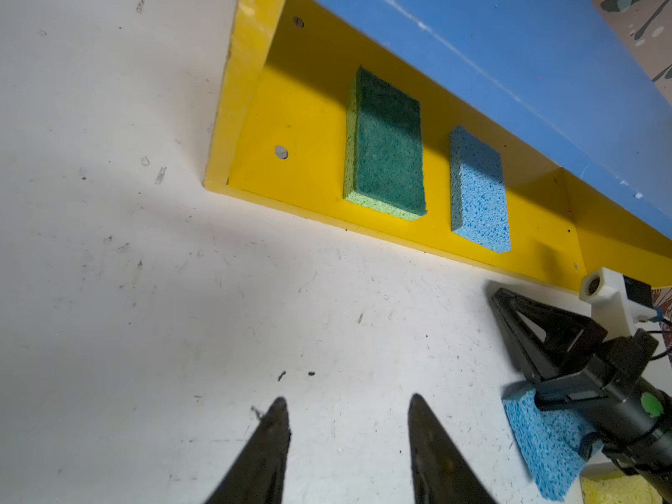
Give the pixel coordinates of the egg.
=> I don't see the egg anywhere in the frame.
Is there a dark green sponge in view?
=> yes
